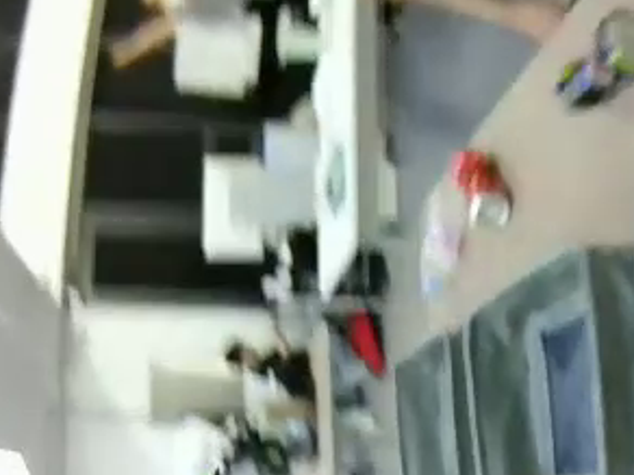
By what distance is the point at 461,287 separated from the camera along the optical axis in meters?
1.155

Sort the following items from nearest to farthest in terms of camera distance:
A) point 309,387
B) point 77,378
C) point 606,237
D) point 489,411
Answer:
point 606,237, point 489,411, point 309,387, point 77,378

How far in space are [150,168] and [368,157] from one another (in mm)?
4070

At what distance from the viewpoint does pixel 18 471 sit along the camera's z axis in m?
4.250

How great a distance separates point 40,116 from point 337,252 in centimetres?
404.8

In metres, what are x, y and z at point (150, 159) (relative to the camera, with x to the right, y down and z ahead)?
(-1.286, -0.603, 6.063)

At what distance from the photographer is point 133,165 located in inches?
237.06

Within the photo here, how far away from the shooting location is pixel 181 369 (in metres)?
5.599

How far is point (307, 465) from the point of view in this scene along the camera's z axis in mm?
2720

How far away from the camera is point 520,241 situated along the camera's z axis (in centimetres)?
94.0

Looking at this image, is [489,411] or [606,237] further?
[489,411]

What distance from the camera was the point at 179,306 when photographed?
573.5cm

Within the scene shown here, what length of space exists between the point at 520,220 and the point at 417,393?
366 mm

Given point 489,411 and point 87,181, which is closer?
point 489,411

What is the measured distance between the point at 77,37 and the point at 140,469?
10.635ft

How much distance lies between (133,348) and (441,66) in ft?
9.635

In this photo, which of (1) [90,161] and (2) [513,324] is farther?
(1) [90,161]

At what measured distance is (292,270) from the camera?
16.707 feet

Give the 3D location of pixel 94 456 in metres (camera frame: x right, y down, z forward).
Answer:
(-1.576, 1.497, 5.285)

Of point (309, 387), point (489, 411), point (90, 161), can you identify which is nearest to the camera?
point (489, 411)

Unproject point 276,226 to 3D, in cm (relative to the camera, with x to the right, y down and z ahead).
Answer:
(-26.2, -7.1, 515.8)

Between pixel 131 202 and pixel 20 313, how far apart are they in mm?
1564

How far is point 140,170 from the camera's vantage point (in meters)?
6.013
